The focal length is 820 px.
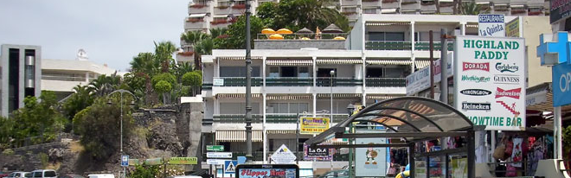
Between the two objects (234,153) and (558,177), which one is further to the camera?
(234,153)

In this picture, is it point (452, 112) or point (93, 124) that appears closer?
point (452, 112)

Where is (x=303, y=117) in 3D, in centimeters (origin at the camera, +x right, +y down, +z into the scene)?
(65, 106, 3006)

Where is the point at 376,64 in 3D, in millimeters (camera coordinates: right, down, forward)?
(6622, -1789, 59668)

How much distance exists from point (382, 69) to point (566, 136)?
4214 centimetres

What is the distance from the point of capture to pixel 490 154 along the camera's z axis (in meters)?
25.9

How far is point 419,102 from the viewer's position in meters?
12.8

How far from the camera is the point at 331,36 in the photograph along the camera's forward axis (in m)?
66.4

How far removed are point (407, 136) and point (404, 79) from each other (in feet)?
154

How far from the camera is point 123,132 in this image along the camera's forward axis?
73.3 meters

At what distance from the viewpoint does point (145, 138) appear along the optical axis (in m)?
75.5

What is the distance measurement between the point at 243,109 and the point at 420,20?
14.6m

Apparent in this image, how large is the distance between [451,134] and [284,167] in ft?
23.8

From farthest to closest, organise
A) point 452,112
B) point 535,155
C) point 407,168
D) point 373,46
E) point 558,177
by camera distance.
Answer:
point 373,46 → point 407,168 → point 535,155 → point 558,177 → point 452,112

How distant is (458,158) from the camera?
537 inches

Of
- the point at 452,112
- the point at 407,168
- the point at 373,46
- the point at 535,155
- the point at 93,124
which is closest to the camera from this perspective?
the point at 452,112

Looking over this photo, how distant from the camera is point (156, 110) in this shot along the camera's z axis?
77263mm

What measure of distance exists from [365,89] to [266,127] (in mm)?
7569

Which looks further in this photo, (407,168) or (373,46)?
(373,46)

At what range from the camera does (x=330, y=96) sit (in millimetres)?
59918

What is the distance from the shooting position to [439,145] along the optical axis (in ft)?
91.5

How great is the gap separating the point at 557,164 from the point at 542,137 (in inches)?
205

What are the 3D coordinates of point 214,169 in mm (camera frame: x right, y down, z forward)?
(-4566, 5241, 53693)
